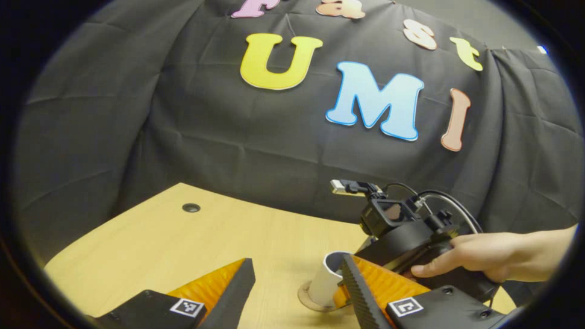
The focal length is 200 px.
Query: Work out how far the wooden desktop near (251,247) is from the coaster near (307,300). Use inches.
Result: 8.4
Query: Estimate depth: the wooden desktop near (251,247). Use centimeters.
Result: 43.7
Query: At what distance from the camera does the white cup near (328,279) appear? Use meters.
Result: 0.246
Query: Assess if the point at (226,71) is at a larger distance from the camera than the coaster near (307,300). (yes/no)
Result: Yes
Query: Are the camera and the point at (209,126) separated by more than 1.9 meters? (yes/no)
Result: No
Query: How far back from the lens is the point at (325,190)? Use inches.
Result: 31.2
